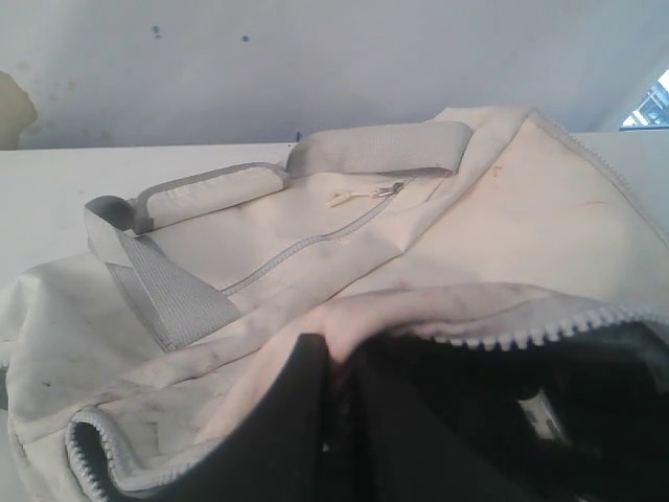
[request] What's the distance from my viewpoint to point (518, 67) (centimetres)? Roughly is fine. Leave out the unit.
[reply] 62
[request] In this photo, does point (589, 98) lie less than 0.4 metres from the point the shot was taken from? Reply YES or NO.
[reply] NO
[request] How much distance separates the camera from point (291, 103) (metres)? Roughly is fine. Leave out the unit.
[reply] 0.56
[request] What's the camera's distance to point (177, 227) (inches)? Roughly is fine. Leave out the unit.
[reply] 15
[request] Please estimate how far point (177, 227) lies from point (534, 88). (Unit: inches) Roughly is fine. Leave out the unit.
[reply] 20
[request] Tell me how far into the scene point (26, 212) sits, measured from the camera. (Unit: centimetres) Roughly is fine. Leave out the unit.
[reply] 42
